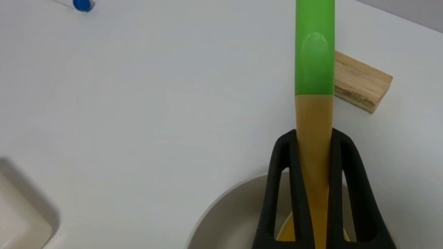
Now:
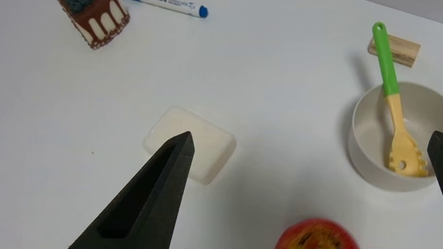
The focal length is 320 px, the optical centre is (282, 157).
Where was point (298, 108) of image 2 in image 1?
[174, 169]
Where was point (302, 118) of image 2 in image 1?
[174, 189]
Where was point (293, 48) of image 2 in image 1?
[200, 66]
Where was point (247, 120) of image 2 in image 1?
[91, 185]
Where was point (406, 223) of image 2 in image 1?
out of view
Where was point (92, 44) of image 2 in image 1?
out of view
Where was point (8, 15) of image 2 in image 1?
out of view
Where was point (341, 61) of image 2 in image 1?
[266, 92]
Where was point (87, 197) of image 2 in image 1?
out of view
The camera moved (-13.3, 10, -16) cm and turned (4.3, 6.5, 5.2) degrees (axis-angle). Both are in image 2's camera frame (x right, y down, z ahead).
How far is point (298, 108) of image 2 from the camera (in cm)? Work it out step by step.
In image 1: (174, 169)
Lens distortion: small
With the camera's turn undone = (174, 169) rotated by (-4.3, -6.5, -5.2) degrees = (134, 206)
Disparity in x = 134 - 298 = -164 px
Pixels from centre = 134 - 282 = -148 px
Depth = (focal length * move right - pixels from centre * move ahead) / disparity = (320 * (-13.3) - (-148) * (-16)) / (-164) = (-4256 - 2368) / (-164) = -6624 / (-164) = 40.4 cm
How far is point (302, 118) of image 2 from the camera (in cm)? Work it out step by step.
In image 1: (174, 189)
Lens distortion: small
With the camera's turn undone = (174, 189) rotated by (-4.3, -6.5, -5.2) degrees = (135, 228)
Disparity in x = 135 - 302 = -167 px
Pixels from centre = 135 - 282 = -147 px
Depth = (focal length * move right - pixels from centre * move ahead) / disparity = (320 * (-13.3) - (-147) * (-16)) / (-167) = (-4256 - 2352) / (-167) = -6608 / (-167) = 39.6 cm
